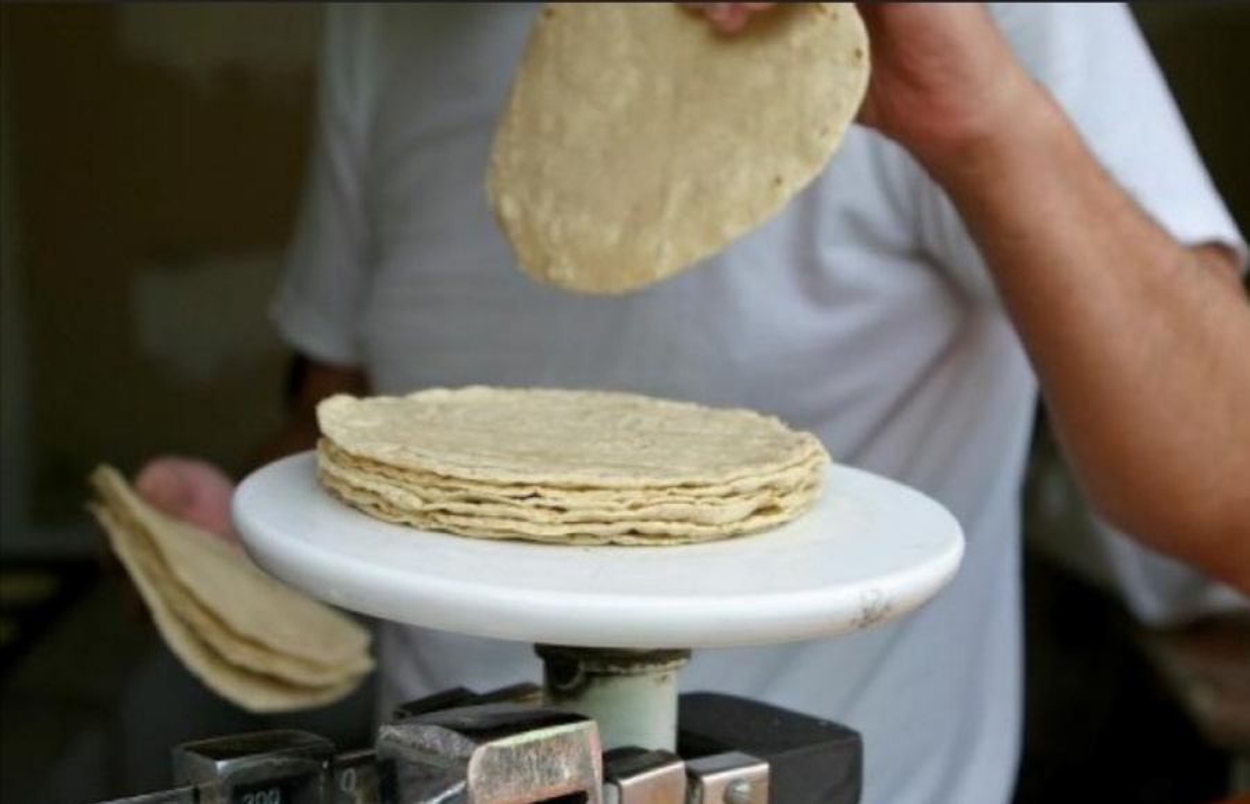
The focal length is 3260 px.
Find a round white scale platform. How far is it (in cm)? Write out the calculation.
Position in the image: (611, 586)
Edge pixels: (250, 553), (950, 575)
Apparent size = sqrt((950 - 250)^2 + (575 - 553)^2) = 700 px
True size ≈ 21.0 cm
Distance from the camera = focal length * true size / apparent size = 3260 * 21.0 / 700 = 97.8 cm
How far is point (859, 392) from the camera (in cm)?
140.6
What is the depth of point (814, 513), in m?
1.06
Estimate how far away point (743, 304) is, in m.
1.41
